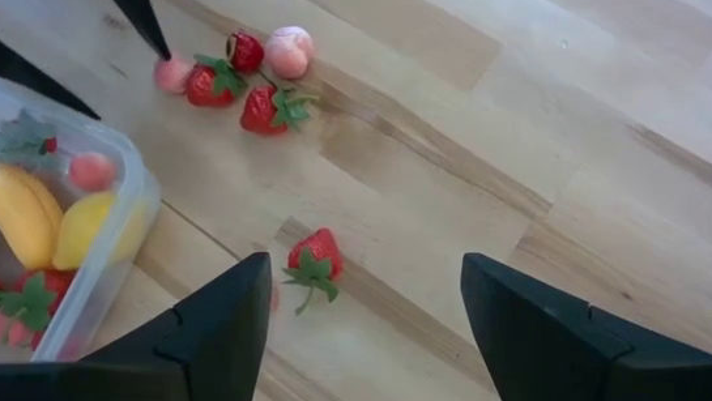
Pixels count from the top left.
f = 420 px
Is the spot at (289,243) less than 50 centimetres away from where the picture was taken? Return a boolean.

true

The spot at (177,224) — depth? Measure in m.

about 0.280 metres

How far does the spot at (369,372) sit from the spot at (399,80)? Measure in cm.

about 18.9 centimetres

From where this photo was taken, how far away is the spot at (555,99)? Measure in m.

about 0.281 metres

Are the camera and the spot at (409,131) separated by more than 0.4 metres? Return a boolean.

false

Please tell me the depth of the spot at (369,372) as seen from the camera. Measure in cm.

about 25.8 centimetres

